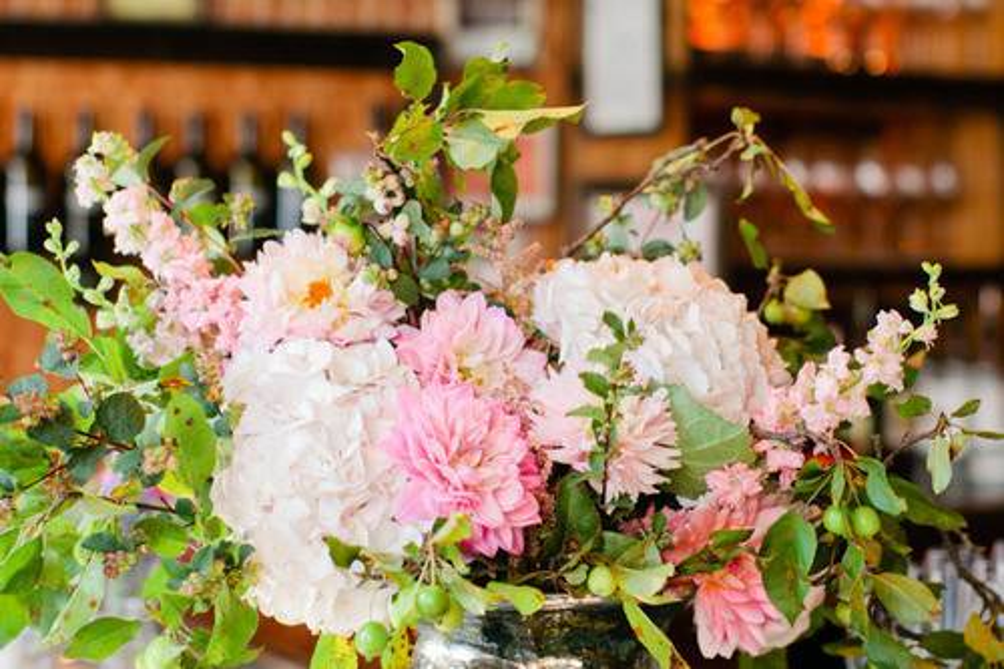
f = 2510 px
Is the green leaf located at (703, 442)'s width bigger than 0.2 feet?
No.

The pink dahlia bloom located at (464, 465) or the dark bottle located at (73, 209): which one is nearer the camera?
The nearer one is the pink dahlia bloom.

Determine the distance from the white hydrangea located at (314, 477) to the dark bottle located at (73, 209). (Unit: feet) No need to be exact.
Estimated: 9 feet.

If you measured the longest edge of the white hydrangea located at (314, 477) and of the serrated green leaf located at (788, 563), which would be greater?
I'd go with the white hydrangea.

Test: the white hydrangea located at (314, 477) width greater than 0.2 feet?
Yes.

